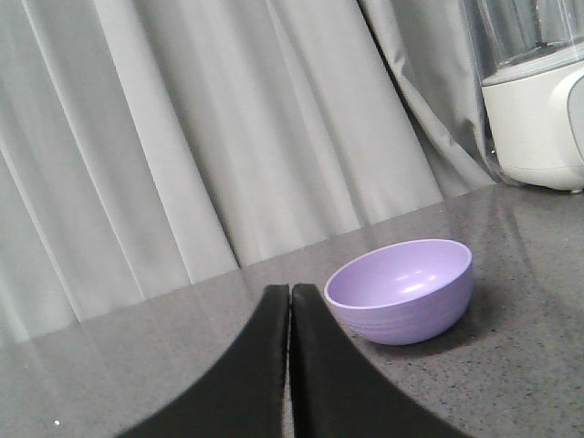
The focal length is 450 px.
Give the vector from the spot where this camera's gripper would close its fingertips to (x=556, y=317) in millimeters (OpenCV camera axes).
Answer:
(206, 58, 234)

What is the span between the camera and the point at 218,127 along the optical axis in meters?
0.789

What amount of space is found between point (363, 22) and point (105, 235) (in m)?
0.585

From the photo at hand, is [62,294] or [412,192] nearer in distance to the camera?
[412,192]

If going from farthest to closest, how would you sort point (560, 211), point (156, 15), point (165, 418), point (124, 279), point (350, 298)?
1. point (124, 279)
2. point (156, 15)
3. point (560, 211)
4. point (350, 298)
5. point (165, 418)

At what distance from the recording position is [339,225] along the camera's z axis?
0.795 metres

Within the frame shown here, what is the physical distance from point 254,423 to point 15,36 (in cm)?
88.0

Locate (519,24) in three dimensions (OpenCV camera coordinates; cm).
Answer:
(34.2, -27.2, 68.4)

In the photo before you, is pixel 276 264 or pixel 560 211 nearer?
pixel 560 211

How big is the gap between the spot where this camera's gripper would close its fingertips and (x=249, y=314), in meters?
0.482

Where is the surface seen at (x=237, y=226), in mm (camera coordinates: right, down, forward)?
(-99, 41, 814)

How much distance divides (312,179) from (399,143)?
15.8cm

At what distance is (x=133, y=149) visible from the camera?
2.597 feet

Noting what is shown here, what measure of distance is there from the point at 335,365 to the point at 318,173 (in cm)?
71.3

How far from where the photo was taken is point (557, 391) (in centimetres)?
28.0

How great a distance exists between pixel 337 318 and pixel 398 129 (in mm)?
393

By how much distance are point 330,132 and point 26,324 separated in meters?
0.675

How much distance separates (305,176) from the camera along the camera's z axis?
78.6 centimetres

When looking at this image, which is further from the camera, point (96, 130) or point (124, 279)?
point (124, 279)

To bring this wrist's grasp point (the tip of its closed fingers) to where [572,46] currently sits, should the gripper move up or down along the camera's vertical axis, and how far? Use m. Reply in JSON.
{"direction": "up", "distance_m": 0.227}

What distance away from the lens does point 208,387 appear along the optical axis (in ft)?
0.233

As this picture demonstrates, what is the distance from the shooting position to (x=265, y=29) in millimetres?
747

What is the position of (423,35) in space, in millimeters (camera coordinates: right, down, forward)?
(221, -285, 763)

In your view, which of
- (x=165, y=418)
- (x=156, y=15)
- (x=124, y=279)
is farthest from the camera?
(x=124, y=279)

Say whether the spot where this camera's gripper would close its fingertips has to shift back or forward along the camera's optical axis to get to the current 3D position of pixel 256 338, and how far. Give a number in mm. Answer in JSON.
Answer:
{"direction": "back", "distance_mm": 33}

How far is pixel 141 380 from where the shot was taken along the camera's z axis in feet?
1.664

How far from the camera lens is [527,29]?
682 millimetres
